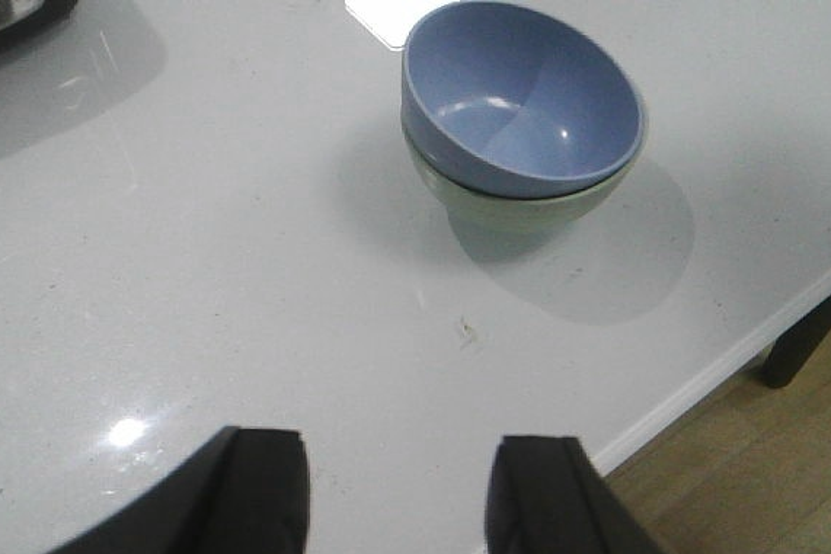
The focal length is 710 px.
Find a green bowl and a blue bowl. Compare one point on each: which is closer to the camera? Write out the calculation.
Green bowl: at (524, 213), depth ≈ 36.6 cm
Blue bowl: at (524, 95), depth ≈ 44.3 cm
Compare the depths: 36.6 < 44.3
Answer: green bowl
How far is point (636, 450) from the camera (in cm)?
35.1
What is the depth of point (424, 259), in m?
0.414
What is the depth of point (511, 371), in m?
0.373
